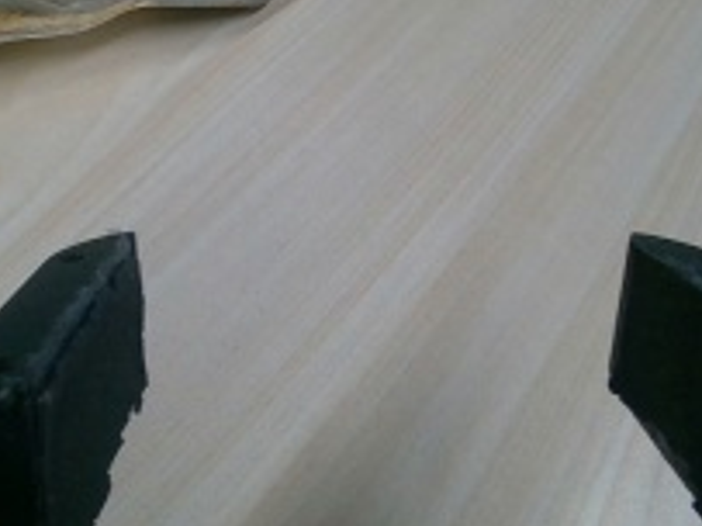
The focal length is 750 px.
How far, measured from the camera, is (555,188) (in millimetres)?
200

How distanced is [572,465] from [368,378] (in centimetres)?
4.6

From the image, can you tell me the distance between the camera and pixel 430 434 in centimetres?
15.8

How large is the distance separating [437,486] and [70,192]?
0.108 meters

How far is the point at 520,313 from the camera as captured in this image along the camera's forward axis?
177 mm

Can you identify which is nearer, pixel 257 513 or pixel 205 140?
pixel 257 513

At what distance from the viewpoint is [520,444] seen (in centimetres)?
16.0

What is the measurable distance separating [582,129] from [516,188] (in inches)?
1.25

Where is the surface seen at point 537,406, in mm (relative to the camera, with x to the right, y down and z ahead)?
(40, 31, 166)

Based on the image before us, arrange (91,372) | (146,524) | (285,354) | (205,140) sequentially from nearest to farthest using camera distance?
(91,372), (146,524), (285,354), (205,140)

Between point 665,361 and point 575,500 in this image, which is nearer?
point 665,361

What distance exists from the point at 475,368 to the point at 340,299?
0.034m

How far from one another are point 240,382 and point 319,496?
0.029 metres

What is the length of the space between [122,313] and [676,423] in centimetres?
6.7

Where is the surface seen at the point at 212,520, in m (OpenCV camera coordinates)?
(-0.026, 0.049, 0.143)

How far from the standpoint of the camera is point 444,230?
0.187 metres

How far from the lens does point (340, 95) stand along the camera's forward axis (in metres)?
0.207

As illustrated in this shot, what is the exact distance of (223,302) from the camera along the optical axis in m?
0.168

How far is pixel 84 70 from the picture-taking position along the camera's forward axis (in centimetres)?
19.8

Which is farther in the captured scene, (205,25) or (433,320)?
(205,25)

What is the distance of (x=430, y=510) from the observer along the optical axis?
15.0 cm

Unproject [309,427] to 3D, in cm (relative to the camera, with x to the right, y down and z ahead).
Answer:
(-0.9, 3.4, 15.6)

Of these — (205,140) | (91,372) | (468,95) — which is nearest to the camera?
(91,372)
